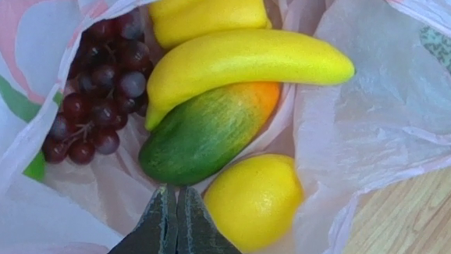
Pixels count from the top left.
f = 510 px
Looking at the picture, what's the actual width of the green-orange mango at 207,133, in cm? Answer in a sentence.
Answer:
Side to side, the width of the green-orange mango at 207,133 is about 5.4 cm.
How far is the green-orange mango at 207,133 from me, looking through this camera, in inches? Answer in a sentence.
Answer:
In this image, the depth of the green-orange mango at 207,133 is roughly 14.6 in.
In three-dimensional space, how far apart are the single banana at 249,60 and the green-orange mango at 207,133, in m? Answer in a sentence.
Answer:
The green-orange mango at 207,133 lies at a distance from the single banana at 249,60 of about 0.061 m.
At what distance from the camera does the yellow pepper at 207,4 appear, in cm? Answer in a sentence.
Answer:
The yellow pepper at 207,4 lies at roughly 36.1 cm from the camera.
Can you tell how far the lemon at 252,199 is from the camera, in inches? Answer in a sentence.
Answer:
The lemon at 252,199 has a depth from the camera of 14.1 in.
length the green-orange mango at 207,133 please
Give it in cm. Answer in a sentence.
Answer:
The estimate for the length of the green-orange mango at 207,133 is 11.0 cm.
